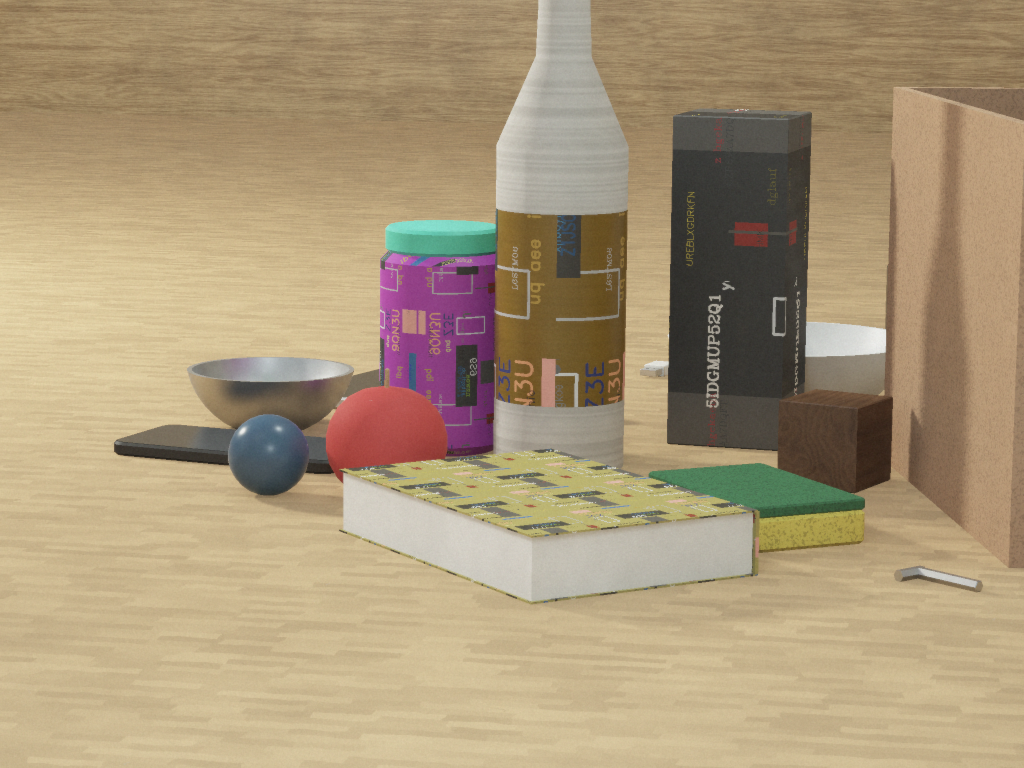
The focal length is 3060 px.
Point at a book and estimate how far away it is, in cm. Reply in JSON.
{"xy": [549, 524], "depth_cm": 145.0}
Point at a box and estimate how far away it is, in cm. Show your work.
Location: (737, 274)
Edges: (733, 447), (742, 110)
Apparent size = sqrt((742 - 733)**2 + (447 - 110)**2) = 337 px
Physical size ~ 20.3 cm
Distance from the camera = focal length * physical size / apparent size = 3060 * 20.3 / 337 = 184.3 cm
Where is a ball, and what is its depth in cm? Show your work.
Location: (268, 454)
Edges: (268, 414), (268, 495)
Apparent size = 495 - 414 = 81 px
Physical size ~ 4.4 cm
Distance from the camera = focal length * physical size / apparent size = 3060 * 4.4 / 81 = 166.2 cm
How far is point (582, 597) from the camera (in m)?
1.444
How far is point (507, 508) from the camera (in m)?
1.487
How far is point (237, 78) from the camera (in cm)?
456.1
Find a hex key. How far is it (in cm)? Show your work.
Location: (938, 578)
Edges: (895, 571), (981, 583)
Apparent size = sqrt((981 - 895)**2 + (583 - 571)**2) = 87 px
Physical size ~ 4.4 cm
Distance from the camera = focal length * physical size / apparent size = 3060 * 4.4 / 87 = 154.8 cm
